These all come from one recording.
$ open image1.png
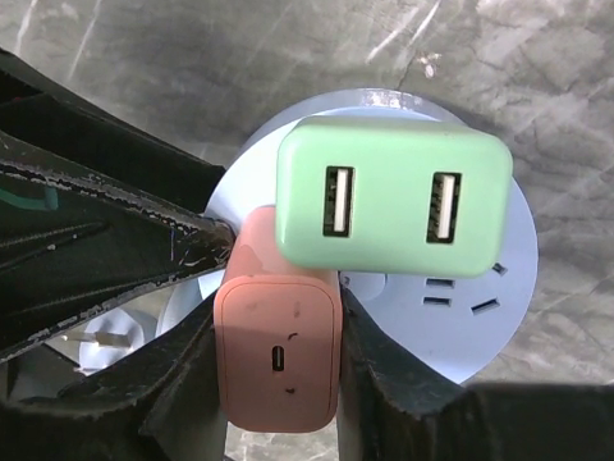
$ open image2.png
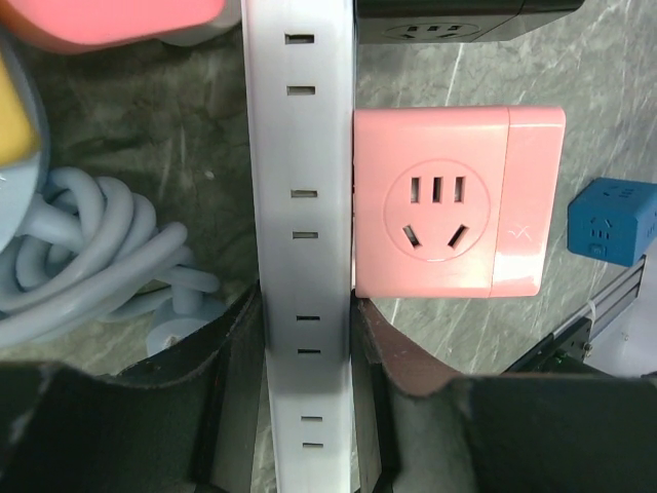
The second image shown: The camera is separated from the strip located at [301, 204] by 4.7 inches.
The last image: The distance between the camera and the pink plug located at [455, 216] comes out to 4.6 inches.
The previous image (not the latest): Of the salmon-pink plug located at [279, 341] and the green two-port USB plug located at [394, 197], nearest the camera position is the green two-port USB plug.
